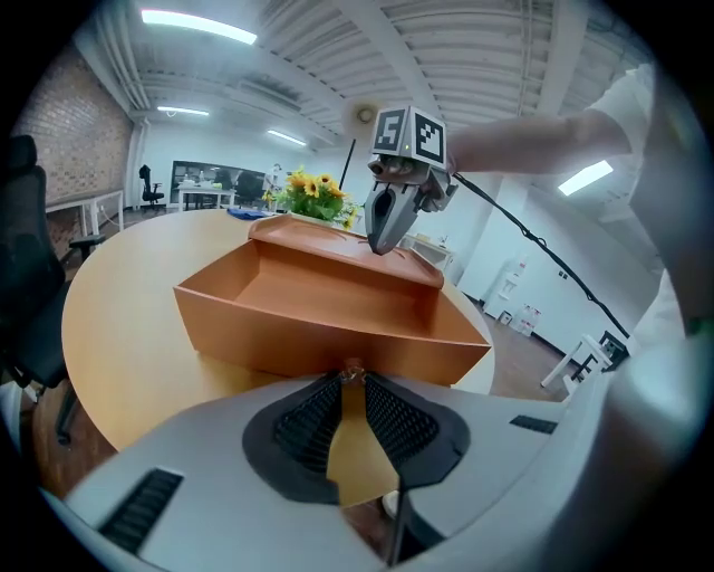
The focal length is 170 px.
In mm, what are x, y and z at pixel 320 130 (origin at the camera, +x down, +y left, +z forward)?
(-3924, 929, 3385)

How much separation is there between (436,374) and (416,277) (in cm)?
11.1

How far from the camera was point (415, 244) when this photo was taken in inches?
125.68

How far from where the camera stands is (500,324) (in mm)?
2282

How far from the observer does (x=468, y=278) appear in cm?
278.3

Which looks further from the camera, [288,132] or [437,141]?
[288,132]

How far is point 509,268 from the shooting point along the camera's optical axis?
7.499 feet

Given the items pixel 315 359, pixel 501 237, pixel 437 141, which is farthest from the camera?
pixel 501 237

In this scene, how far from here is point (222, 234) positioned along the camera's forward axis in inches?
12.59

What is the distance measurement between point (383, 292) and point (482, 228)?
11.212 feet

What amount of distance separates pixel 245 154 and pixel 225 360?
5.528 meters

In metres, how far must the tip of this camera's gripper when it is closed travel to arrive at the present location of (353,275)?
0.120

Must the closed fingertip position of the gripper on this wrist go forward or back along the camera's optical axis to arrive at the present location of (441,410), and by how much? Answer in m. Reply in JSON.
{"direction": "back", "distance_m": 0.057}

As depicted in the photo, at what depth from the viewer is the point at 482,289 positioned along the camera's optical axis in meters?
2.667

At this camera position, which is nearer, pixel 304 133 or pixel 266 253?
pixel 266 253

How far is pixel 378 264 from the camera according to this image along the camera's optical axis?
0.642 ft

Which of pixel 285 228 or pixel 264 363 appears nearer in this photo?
pixel 264 363

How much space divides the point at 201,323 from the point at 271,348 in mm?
60

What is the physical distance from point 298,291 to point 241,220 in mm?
452

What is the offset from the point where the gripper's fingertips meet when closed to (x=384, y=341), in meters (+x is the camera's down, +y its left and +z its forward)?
(-0.013, -0.011, 0.003)

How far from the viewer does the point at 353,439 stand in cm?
8.3

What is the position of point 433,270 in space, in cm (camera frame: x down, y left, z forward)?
(-1.7, -10.1, 21.1)

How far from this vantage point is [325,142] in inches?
156.16

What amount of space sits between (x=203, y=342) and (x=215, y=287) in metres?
0.048

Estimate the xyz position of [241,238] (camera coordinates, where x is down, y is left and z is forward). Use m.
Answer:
(-0.100, 0.257, 0.327)

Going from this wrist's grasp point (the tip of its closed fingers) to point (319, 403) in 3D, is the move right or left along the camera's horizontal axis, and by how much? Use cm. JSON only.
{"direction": "left", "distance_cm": 2.8}

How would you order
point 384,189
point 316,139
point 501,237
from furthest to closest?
point 316,139
point 501,237
point 384,189
